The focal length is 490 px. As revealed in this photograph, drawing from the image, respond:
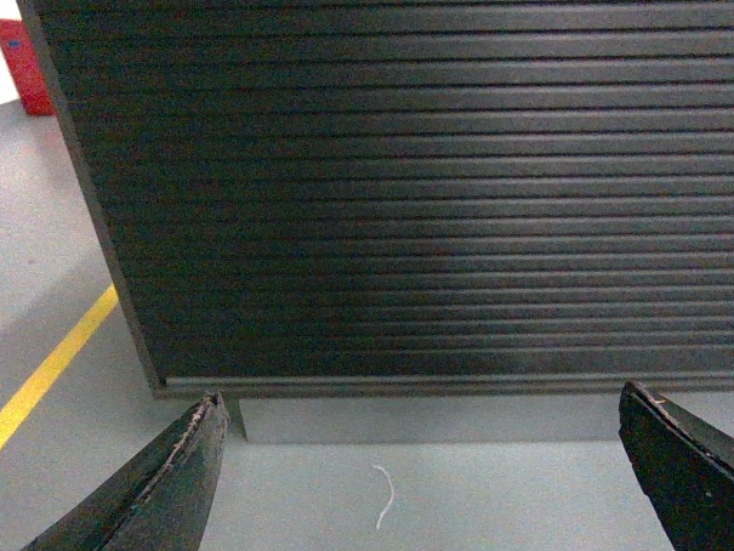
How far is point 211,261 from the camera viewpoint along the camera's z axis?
54.6cm

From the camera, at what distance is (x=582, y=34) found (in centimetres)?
42.7

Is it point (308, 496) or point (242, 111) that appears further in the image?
point (308, 496)

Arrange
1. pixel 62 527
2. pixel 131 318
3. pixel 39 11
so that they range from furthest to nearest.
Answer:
1. pixel 131 318
2. pixel 39 11
3. pixel 62 527

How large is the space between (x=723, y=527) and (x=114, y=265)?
598 mm

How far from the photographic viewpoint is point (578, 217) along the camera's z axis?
511 millimetres

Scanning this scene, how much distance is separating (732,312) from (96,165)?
0.729 metres

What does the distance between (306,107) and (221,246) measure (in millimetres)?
179

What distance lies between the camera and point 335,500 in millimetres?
683

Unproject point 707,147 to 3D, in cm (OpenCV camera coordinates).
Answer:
(33.7, -12.7, 47.2)

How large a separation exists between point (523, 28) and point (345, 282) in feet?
0.997

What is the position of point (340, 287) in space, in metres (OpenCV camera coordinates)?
(-0.030, 0.013, 0.555)

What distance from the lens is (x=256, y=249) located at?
1.756ft

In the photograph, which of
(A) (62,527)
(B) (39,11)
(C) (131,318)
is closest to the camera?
(A) (62,527)

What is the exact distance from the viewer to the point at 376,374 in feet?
2.045

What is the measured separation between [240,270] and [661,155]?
0.456 m

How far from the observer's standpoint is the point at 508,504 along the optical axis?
67.4 centimetres

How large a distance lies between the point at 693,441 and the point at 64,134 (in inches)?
22.39

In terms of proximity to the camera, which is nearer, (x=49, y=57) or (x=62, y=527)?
(x=62, y=527)

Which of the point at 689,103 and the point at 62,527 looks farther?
the point at 689,103

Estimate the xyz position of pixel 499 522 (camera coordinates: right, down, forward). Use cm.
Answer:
(18.1, 33.9, 64.9)

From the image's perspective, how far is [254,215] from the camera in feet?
1.698

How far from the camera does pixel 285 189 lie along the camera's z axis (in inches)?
19.76
